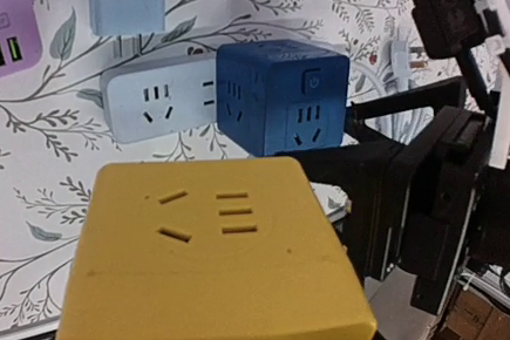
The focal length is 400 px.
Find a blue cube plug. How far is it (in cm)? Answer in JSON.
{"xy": [281, 90], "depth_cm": 20.6}
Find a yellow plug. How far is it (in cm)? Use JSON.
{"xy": [216, 300], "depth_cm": 6.7}
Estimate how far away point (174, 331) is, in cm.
6.2
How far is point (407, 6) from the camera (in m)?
0.361
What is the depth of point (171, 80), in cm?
24.0
